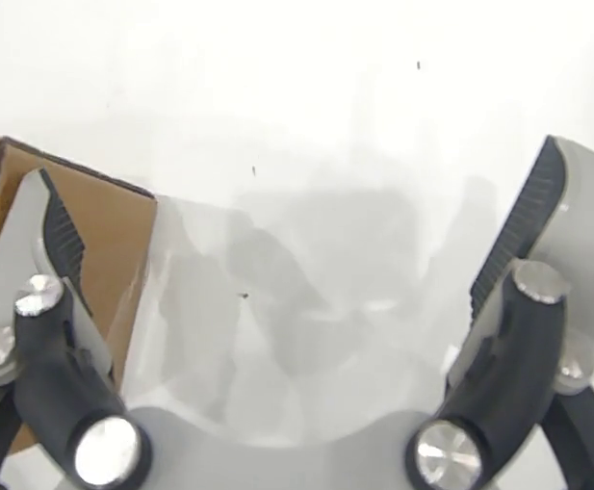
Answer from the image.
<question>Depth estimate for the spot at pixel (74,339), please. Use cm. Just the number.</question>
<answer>8.7</answer>
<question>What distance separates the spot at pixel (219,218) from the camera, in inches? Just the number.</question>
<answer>7.2</answer>
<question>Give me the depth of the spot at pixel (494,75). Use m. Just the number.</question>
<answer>0.171</answer>
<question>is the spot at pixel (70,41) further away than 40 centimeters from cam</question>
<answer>No.</answer>
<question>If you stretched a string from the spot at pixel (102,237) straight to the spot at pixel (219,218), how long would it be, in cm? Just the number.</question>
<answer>5.0</answer>
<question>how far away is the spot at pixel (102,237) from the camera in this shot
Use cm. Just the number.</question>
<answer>14.5</answer>
